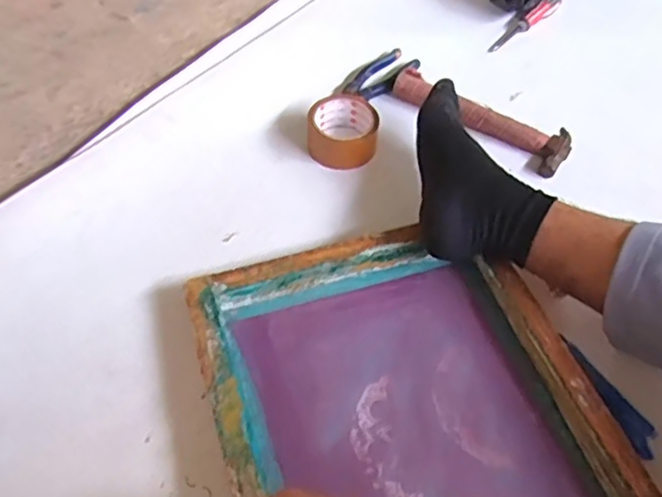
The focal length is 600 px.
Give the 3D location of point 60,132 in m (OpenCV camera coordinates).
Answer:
(-0.387, -0.166, 0.855)

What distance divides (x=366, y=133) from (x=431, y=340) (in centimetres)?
29.3

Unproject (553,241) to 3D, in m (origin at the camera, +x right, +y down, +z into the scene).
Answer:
(0.233, -0.007, 0.625)

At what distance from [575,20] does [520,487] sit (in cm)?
73.9

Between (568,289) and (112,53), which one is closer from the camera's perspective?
(568,289)

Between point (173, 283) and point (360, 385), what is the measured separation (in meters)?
0.241

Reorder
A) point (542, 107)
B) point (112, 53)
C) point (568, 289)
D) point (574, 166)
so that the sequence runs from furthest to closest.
point (112, 53) → point (542, 107) → point (574, 166) → point (568, 289)

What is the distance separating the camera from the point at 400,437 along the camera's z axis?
0.587 m

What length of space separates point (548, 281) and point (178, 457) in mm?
422

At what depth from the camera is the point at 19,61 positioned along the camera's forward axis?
0.968 meters

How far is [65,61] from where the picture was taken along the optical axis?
966 mm

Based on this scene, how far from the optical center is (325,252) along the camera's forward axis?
680mm

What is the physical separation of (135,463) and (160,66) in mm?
637

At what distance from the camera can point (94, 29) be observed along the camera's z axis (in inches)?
39.62

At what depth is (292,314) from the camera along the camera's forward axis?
2.178 ft

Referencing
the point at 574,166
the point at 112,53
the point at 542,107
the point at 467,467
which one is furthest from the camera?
the point at 112,53

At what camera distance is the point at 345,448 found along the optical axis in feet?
1.909

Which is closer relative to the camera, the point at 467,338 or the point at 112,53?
the point at 467,338

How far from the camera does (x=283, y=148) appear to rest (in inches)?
32.18

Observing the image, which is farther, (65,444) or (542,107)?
(542,107)

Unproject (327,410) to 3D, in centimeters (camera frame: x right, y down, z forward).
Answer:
(-0.3, 16.4, 60.6)

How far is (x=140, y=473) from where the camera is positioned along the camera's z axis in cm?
56.6

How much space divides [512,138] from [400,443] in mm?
456
